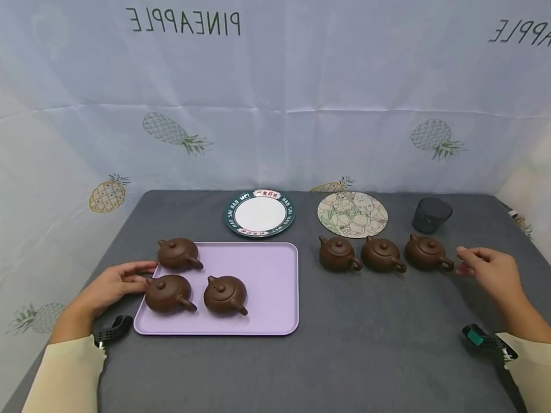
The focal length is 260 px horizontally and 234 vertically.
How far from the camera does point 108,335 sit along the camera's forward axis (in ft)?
1.525

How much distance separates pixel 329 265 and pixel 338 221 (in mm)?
149

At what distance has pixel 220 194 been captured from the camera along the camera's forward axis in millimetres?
774

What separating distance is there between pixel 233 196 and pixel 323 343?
18.36 inches

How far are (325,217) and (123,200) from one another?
22.95 inches

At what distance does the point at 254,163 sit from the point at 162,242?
30.1 cm

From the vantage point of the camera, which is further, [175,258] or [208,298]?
[175,258]

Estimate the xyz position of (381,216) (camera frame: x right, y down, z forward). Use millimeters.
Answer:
(277, 28, 675)

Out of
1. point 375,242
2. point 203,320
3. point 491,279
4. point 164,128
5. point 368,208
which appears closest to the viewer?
point 491,279

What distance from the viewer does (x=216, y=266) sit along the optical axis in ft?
1.927

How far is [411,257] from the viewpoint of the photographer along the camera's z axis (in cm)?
55.8

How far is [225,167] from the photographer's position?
2.305 ft

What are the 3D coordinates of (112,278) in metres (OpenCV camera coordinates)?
(-0.309, 0.153, 0.520)

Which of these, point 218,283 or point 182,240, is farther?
point 182,240

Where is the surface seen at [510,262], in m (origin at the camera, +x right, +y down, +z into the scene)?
(0.397, 0.105, 0.424)

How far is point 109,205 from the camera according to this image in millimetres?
776

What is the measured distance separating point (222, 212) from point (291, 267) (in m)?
0.258

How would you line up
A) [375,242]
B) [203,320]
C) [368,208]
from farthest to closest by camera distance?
[368,208]
[375,242]
[203,320]

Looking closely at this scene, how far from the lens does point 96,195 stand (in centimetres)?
73.3

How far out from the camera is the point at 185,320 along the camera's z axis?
0.503 metres

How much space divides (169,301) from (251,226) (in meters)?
0.262

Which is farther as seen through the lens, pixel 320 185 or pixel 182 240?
pixel 320 185

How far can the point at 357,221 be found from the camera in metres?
0.668
